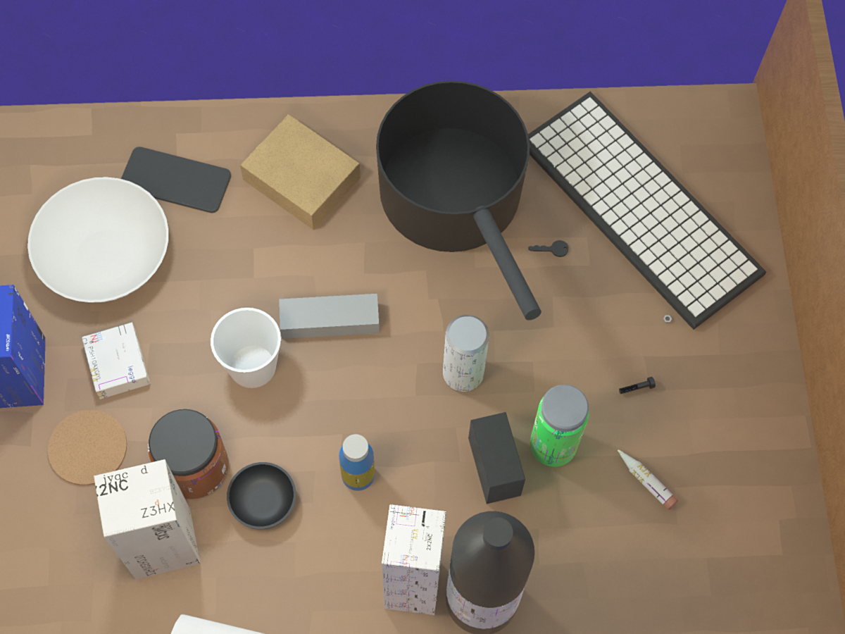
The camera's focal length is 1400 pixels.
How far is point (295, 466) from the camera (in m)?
1.767
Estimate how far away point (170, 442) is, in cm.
166.9
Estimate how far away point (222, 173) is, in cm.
192.4
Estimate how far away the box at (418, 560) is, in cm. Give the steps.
Actual size ≈ 6.1 cm
Edges: (383, 556), (440, 563)
Apparent size = √((440 − 383)² + (563 − 556)²) = 57 px
Depth = focal length × actual size ÷ apparent size = 1400 × 6.1 ÷ 57 = 149.8 cm
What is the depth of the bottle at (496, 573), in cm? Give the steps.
Actual size ≈ 8.4 cm
Edges: (449, 567), (527, 578)
Apparent size = √((527 − 449)² + (578 − 567)²) = 79 px
Depth = focal length × actual size ÷ apparent size = 1400 × 8.4 ÷ 79 = 148.9 cm
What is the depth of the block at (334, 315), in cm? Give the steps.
Actual size ≈ 12.7 cm
Edges: (279, 319), (378, 313)
Apparent size = √((378 − 279)² + (319 − 313)²) = 99 px
Depth = focal length × actual size ÷ apparent size = 1400 × 12.7 ÷ 99 = 179.6 cm
